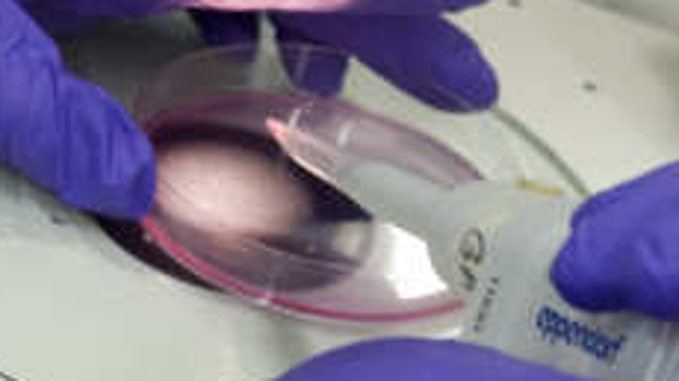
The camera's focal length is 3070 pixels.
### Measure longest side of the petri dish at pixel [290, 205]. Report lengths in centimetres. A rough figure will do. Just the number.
10

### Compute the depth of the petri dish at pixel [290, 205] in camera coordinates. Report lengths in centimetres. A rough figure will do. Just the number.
78

